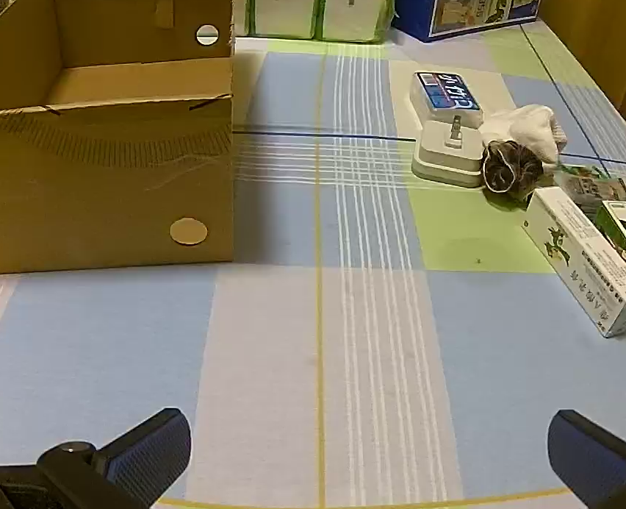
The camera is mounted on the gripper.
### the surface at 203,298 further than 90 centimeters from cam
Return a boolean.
False

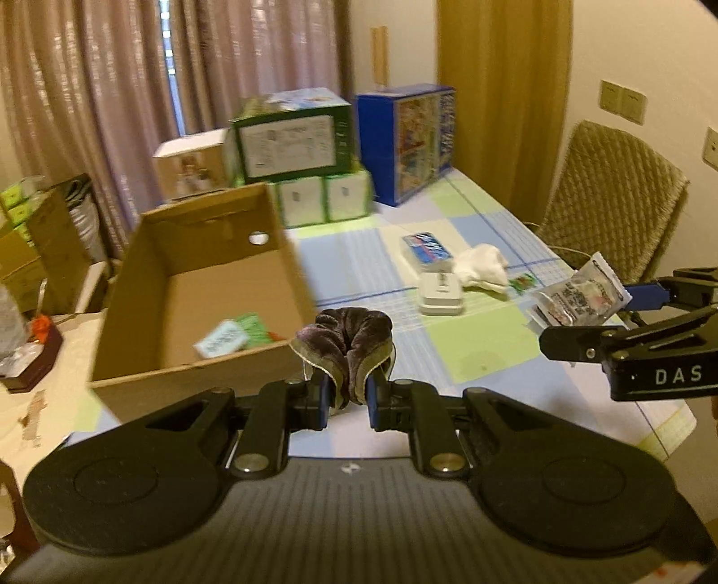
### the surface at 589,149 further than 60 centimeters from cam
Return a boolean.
True

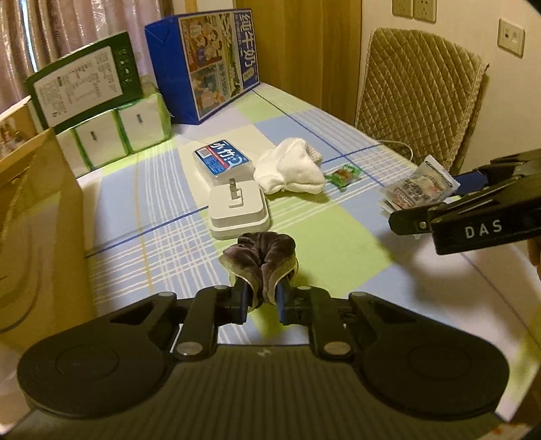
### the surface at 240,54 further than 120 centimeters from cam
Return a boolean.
False

